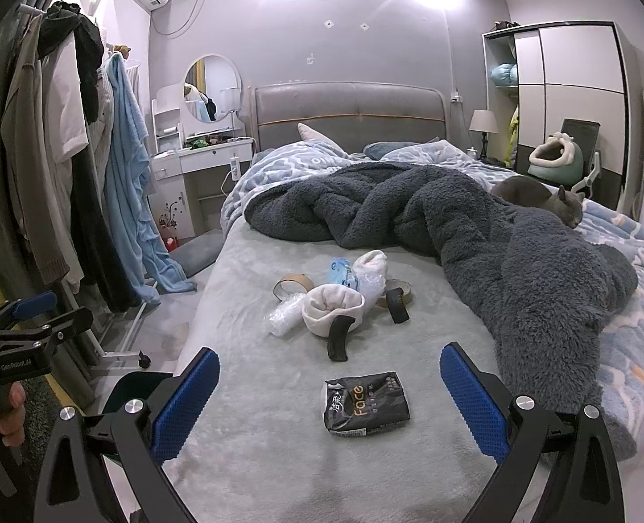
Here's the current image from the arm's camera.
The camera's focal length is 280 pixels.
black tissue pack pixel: (367, 406)
